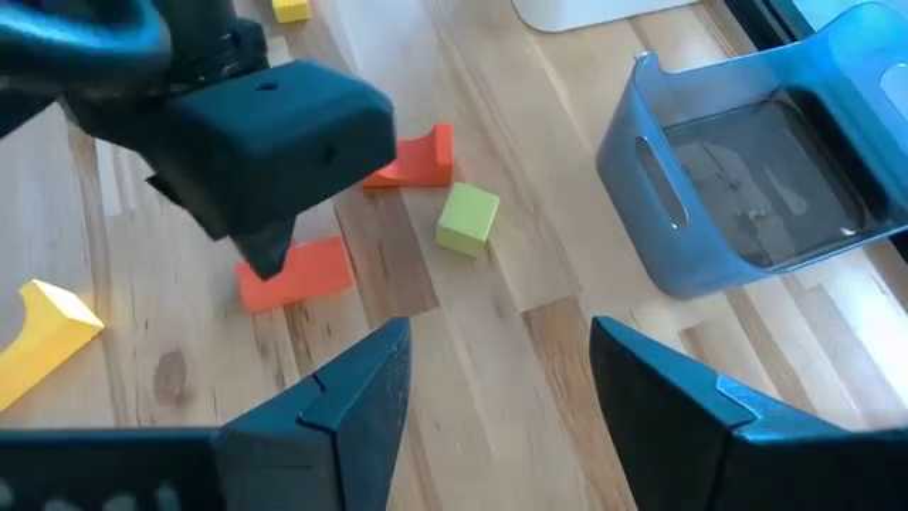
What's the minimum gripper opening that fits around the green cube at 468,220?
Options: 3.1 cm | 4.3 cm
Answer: 3.1 cm
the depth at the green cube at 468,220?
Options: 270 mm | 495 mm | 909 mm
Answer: 270 mm
